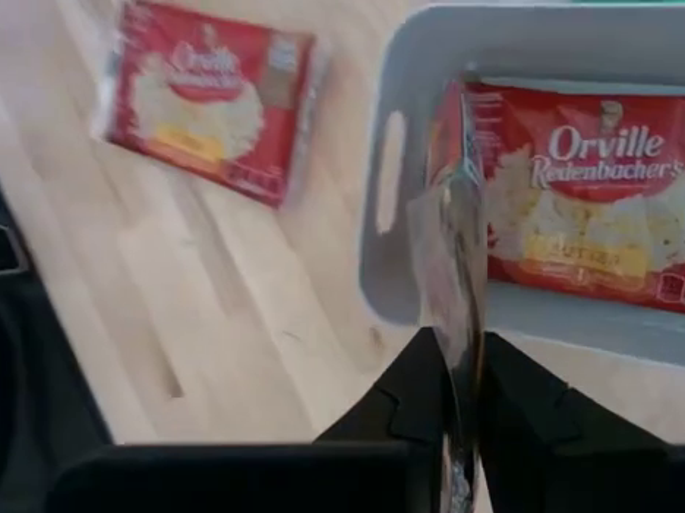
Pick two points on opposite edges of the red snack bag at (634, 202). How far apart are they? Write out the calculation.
Physical size ≈ 10.0 cm
Edges: (630, 302), (639, 95)
Apparent size = √((639 − 630)² + (302 − 95)²) = 207 px
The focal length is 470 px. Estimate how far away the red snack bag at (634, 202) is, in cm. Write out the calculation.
Distance from the camera = focal length × physical size ÷ apparent size = 470 × 10.0 ÷ 207 = 22.7 cm
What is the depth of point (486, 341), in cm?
9.5
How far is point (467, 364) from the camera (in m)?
0.083
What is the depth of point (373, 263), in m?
0.223
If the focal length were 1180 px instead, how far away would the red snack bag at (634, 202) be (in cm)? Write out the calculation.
Distance from the camera = focal length × physical size ÷ apparent size = 1180 × 10.0 ÷ 207 = 57.0 cm
